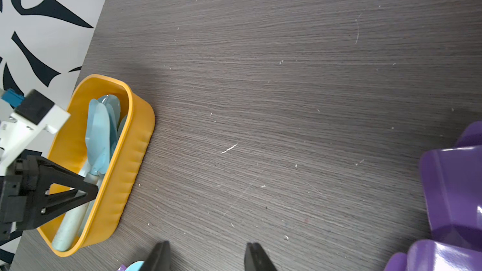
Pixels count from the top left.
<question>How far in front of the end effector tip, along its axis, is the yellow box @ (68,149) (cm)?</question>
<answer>26.4</answer>
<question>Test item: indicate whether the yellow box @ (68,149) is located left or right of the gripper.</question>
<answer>left</answer>
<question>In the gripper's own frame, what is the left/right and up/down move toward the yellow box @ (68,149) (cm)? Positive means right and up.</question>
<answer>(-25.4, -11.4)</answer>
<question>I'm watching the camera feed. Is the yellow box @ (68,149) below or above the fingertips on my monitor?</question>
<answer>above</answer>
